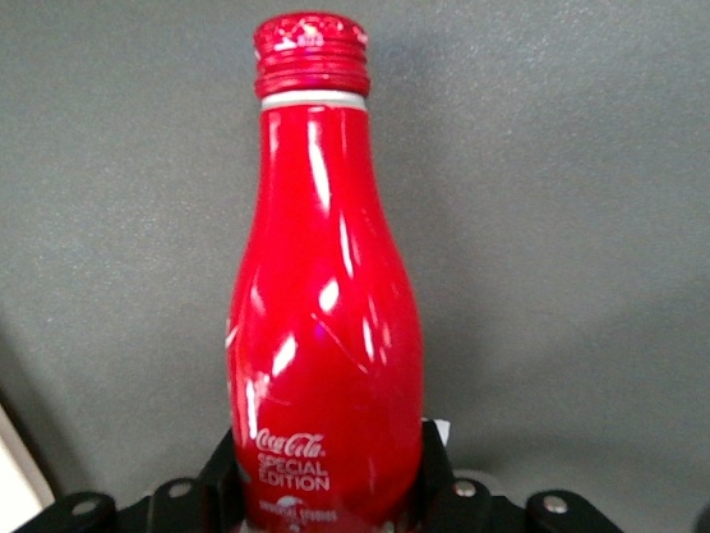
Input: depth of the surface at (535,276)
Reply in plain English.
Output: Depth: 14.9 cm.
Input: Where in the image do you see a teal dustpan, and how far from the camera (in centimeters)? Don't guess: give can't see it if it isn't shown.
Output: can't see it
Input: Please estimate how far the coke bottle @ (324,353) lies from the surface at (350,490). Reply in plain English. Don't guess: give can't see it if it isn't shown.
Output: About 3.2 cm apart.
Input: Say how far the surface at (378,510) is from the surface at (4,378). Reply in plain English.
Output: Straight line: 14.3 cm.
